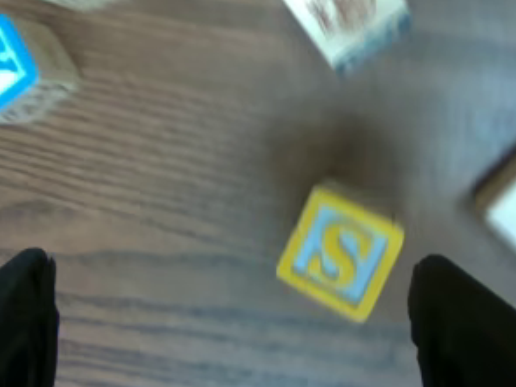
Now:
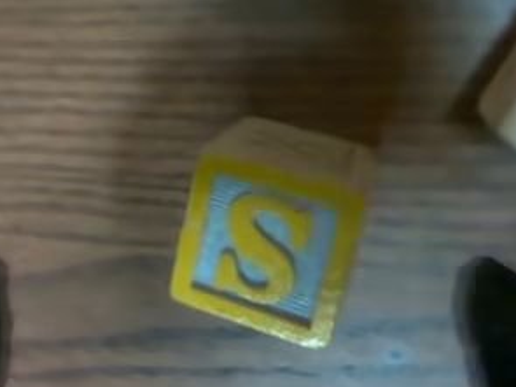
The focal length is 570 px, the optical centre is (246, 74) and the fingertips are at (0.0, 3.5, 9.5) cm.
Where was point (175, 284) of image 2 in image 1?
[280, 267]
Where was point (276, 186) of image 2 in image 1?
[354, 219]
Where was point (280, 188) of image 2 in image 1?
[357, 221]
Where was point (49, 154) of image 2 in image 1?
[187, 175]
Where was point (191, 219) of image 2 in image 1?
[300, 230]
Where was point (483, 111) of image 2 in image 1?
[476, 202]
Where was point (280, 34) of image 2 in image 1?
[362, 132]
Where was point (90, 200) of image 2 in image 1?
[207, 212]
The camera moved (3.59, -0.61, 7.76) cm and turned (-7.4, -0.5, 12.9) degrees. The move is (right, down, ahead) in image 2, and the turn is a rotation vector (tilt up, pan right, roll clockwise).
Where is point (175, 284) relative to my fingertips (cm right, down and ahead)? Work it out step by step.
In image 1: (280, 267)
Lens distortion: small
Without the rotation = (280, 267) rotated by (7.4, 0.5, -12.9) degrees = (317, 176)
Disparity in x = 317 - 175 = 142 px
Pixels from centre = 317 - 246 = 71 px
Depth = (focal length * move right - pixels from centre * move ahead) / disparity = (570 * 3.59 - 71 * 7.76) / 142 = (2046.3 - 550.96) / 142 = 1495.34 / 142 = 10.5 cm
Right of the camera = (x - centre x) * depth / focal length = (175 - 246) * 10.5 / 570 = -1.3 cm
Down from the camera = (y - centre y) * depth / focal length = (284 - 74) * 10.5 / 570 = 3.9 cm
From the fingertips = (right, down, depth) - fingertips = (-1.3, 3.9, 10.5) - (0.0, 3.5, 9.5) = (-1.3, 0.4, 1.0) cm
Would closing now pinch that exact spot? maybe
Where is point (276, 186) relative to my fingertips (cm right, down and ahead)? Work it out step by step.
In image 1: (354, 219)
Lens distortion: small
Without the rotation = (354, 219) rotated by (7.4, 0.5, -12.9) degrees = (378, 116)
Disparity in x = 378 - 276 = 102 px
Pixels from centre = 378 - 246 = 132 px
Depth = (focal length * move right - pixels from centre * move ahead) / disparity = (570 * 3.59 - 132 * 7.76) / 102 = (2046.3 - 1024.32) / 102 = 1021.98 / 102 = 10.0 cm
Right of the camera = (x - centre x) * depth / focal length = (276 - 246) * 10.0 / 570 = 0.5 cm
Down from the camera = (y - centre y) * depth / focal length = (186 - 74) * 10.0 / 570 = 2.0 cm
From the fingertips = (right, down, depth) - fingertips = (0.5, 2.0, 10.0) - (0.0, 3.5, 9.5) = (0.5, -1.5, 0.5) cm
Would closing now pinch that exact spot? maybe
